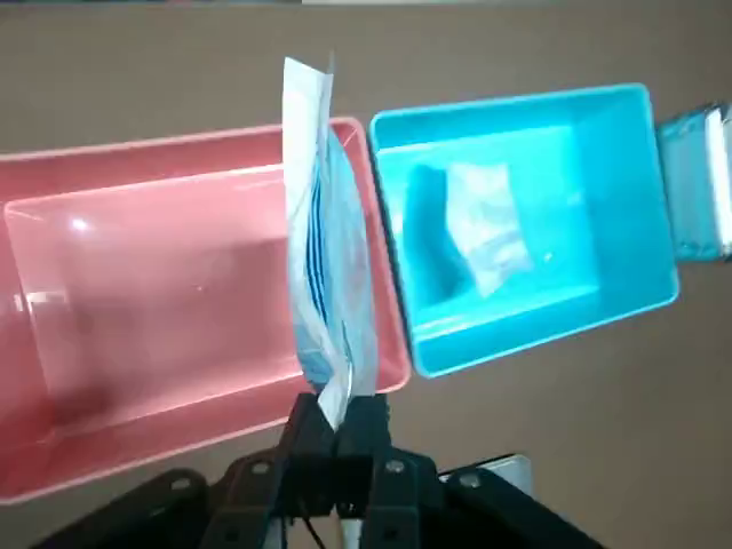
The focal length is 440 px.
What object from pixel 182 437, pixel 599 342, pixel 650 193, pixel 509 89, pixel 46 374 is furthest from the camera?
pixel 599 342

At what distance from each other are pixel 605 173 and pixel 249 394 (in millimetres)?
482

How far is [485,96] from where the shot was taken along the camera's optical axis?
0.523 meters

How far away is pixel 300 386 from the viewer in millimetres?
435

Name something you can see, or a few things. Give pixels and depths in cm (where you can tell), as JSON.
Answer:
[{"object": "blue box", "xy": [526, 332], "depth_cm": 47.0}, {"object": "wrapped new mask", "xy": [326, 263]}, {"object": "used mask", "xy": [480, 223], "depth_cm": 49.2}, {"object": "pink box", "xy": [150, 150], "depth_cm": 33.6}]

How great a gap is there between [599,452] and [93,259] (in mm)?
639

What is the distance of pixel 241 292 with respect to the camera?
0.443 meters

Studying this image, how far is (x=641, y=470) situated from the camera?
0.605 meters

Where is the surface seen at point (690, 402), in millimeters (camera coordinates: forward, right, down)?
(632, 462, 177)

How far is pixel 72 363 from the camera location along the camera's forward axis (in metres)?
0.400

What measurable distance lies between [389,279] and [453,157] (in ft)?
0.676

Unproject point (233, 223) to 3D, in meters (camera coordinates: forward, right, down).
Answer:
(0.439, -0.135, -0.055)

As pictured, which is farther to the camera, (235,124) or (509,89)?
(509,89)

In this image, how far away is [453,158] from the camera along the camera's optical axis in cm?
51.2

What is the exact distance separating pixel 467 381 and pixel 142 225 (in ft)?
1.271

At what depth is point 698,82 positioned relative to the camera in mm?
624

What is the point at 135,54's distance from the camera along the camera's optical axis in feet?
1.356

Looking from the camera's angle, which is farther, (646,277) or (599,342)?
(599,342)
